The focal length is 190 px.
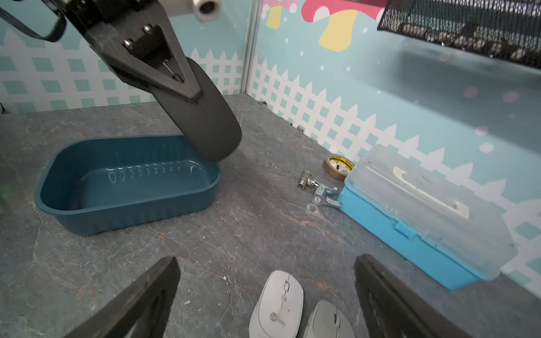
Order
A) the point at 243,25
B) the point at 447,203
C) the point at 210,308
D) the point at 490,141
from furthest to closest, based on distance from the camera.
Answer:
the point at 243,25
the point at 490,141
the point at 447,203
the point at 210,308

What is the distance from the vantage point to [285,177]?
0.507 meters

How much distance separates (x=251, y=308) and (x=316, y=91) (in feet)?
2.079

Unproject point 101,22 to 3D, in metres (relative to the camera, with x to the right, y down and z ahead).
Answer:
(-0.140, -0.111, 0.160)

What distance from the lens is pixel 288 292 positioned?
0.269 meters

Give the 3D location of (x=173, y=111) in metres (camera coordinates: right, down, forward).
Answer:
(-0.091, -0.048, 0.186)

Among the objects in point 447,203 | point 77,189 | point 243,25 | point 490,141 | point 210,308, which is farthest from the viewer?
point 243,25

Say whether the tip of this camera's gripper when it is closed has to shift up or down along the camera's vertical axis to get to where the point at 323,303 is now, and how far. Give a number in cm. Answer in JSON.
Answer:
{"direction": "down", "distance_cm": 13.8}

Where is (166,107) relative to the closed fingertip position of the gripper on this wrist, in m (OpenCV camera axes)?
(-0.098, -0.101, 0.089)

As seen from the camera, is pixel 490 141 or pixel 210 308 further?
pixel 490 141

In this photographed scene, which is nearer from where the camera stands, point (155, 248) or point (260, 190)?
point (155, 248)

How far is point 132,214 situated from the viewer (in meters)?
0.291

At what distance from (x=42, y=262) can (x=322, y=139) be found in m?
0.719

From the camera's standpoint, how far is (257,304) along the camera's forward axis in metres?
0.255

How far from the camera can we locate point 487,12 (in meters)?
0.297

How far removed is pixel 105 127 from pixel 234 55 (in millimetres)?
548

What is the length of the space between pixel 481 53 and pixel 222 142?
1.394ft

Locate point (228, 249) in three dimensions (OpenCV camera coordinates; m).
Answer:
(-0.065, 0.136, 0.321)

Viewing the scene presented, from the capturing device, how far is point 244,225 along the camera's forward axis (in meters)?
0.364

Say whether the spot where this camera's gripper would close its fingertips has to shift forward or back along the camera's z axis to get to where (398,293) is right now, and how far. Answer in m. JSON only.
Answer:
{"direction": "back", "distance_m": 0.031}

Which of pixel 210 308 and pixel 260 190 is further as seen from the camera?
pixel 260 190

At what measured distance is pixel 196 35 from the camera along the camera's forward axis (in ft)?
2.190

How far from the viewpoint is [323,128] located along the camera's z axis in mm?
702

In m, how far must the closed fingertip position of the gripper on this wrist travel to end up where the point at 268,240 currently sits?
0.271

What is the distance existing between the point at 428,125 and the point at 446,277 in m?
0.336

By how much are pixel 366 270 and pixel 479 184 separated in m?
0.601

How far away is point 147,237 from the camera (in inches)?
11.96
